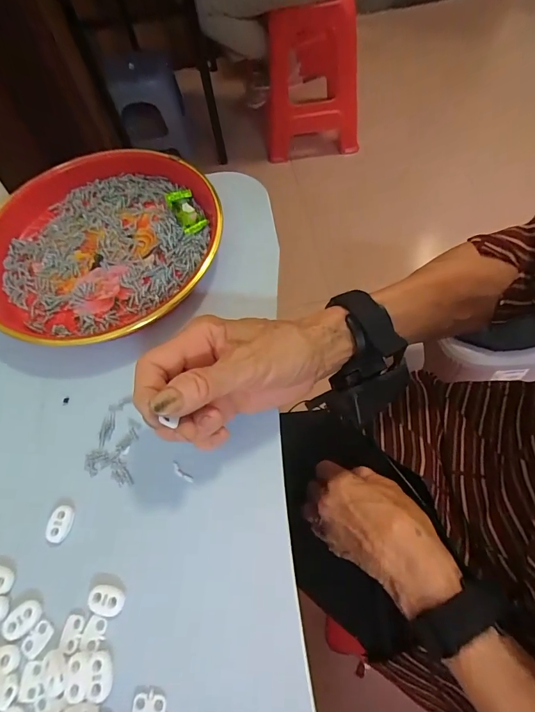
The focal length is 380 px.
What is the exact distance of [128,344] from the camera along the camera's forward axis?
30.7 centimetres

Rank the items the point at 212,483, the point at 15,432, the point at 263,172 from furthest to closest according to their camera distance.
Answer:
the point at 263,172 > the point at 15,432 > the point at 212,483

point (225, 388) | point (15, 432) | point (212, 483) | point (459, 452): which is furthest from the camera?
point (459, 452)

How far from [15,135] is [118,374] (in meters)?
2.03

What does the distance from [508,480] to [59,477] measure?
346mm

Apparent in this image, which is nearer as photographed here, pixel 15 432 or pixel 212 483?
pixel 212 483

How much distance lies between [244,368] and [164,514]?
0.12 meters

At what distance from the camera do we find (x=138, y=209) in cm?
37.3

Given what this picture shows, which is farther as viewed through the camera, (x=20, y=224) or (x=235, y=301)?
(x=20, y=224)

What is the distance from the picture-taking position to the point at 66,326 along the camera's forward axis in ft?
1.04

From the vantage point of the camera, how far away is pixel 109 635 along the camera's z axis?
0.22 m

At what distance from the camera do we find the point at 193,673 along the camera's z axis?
20.8cm

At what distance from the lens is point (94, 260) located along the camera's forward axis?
13.82 inches

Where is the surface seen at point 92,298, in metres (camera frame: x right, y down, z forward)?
(-0.153, -0.050, 0.332)

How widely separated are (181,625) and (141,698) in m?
0.04

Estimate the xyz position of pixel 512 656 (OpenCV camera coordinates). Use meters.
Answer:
(0.143, 0.175, 0.221)

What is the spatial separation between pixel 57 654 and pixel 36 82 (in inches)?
77.11

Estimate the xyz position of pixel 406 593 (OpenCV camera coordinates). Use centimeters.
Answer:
(9.3, 16.0, 25.6)

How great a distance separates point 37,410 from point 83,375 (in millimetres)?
42

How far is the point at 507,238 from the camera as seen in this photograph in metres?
0.30

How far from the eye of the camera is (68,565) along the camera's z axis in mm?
238

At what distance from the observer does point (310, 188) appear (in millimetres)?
1761

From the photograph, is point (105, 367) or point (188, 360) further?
point (105, 367)
